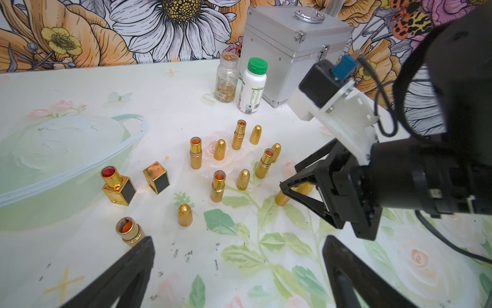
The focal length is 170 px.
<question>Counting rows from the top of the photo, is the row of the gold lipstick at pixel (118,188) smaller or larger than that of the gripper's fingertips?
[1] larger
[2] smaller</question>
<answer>2</answer>
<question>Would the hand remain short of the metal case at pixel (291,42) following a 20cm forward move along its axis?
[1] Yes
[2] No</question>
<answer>1</answer>
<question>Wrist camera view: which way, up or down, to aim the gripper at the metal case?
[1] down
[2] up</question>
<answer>2</answer>
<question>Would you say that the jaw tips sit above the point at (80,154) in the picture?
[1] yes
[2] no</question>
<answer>2</answer>
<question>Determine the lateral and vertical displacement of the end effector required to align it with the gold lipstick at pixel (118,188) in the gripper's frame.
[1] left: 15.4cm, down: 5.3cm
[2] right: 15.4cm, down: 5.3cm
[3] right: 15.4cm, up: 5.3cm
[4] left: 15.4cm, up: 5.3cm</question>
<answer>1</answer>
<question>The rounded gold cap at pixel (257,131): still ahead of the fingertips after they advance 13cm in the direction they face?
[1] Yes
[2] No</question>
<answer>1</answer>
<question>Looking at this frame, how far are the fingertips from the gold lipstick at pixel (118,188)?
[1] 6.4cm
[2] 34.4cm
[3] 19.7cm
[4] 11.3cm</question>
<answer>3</answer>
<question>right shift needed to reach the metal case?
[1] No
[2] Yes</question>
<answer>2</answer>
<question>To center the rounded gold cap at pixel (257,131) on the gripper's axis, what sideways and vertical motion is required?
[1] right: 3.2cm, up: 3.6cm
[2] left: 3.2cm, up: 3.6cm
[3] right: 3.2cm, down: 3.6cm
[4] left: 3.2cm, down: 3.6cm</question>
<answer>3</answer>
